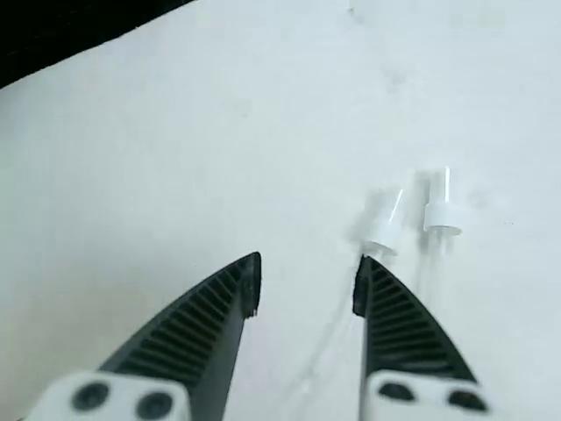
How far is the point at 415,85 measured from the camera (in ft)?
0.951

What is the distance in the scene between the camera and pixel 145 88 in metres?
0.308

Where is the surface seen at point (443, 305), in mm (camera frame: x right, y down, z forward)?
(98, 60, 252)

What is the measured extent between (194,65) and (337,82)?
113mm

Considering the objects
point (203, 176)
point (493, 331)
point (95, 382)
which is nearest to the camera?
point (95, 382)

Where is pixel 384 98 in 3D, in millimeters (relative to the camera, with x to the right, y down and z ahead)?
(69, -82, 289)

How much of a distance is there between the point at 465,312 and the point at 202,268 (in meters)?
0.172

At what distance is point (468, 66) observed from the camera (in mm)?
290

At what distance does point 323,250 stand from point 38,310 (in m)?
0.200

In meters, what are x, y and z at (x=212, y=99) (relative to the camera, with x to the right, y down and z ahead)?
(-0.058, -0.085, 0.301)

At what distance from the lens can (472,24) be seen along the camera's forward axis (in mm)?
299

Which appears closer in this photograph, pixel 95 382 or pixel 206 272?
pixel 95 382

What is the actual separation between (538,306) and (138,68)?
32.9 cm

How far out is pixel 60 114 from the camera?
1.012ft

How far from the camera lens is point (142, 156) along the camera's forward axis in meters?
0.294

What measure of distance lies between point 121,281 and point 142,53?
0.591 ft

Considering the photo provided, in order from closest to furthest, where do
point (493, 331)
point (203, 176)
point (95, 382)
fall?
point (95, 382) → point (493, 331) → point (203, 176)

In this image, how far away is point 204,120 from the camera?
0.974ft

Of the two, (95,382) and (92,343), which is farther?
(92,343)

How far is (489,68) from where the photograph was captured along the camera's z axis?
0.288m

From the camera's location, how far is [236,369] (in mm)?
251

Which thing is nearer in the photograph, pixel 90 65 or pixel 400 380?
pixel 400 380

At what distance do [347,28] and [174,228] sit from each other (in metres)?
0.200
